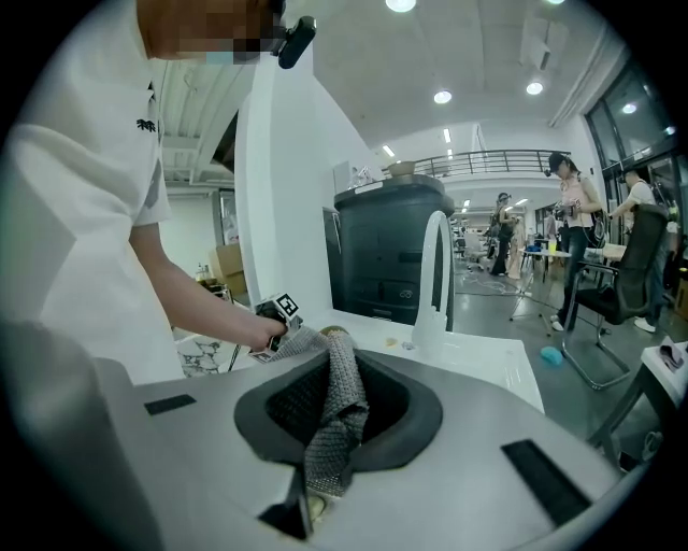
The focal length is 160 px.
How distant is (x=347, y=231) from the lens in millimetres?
805

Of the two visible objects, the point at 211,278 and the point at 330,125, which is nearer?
the point at 211,278

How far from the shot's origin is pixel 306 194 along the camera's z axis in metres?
0.591

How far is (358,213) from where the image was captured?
0.740 meters

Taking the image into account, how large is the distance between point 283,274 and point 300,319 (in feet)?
0.671

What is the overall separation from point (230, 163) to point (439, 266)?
3.110 metres

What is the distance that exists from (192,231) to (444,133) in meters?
6.511

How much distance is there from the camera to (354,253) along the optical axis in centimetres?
80.4

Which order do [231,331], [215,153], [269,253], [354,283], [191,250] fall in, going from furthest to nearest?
[191,250], [215,153], [354,283], [269,253], [231,331]

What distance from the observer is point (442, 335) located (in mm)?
366

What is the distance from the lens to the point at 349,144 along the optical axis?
2244 mm

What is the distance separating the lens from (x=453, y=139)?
3.379m

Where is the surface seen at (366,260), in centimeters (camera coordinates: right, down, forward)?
(11.0, -5.6, 76.8)

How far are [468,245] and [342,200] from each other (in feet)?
13.828

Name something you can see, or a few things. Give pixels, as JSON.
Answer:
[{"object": "grey cloth", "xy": [335, 414]}]

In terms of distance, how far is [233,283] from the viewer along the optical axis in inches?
52.18

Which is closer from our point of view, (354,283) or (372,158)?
(354,283)

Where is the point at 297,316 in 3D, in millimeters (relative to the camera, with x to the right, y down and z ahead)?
(-109, 106, 375)
